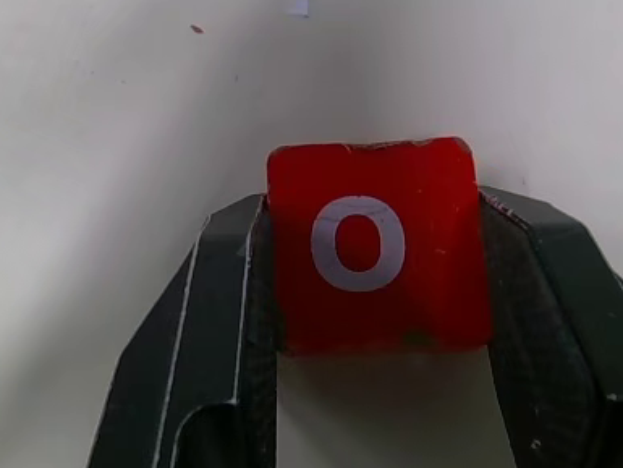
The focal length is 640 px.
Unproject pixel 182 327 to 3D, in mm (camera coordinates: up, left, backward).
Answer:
(-10, 14, -68)

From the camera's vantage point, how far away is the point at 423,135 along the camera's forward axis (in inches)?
4.18

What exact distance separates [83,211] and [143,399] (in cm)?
5.2

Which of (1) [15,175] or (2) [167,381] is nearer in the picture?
(2) [167,381]

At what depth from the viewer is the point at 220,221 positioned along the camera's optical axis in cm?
9.3

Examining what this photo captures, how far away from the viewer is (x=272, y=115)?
10.9 centimetres

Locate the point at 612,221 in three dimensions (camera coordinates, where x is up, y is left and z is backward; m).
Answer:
(0.002, -0.048, -0.103)

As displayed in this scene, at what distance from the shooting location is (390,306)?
3.65 inches

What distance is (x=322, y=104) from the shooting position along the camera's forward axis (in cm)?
10.9

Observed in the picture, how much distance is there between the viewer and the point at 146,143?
0.356 feet

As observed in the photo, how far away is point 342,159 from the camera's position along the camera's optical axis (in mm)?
98

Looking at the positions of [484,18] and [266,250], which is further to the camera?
[484,18]

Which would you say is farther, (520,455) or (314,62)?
(314,62)

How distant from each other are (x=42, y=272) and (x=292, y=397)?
4.5 cm

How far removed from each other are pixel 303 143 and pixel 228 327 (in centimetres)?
4.7

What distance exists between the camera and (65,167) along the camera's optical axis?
108 millimetres

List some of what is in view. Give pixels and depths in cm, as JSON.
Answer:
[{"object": "red tile", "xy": [377, 243], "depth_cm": 9.4}]
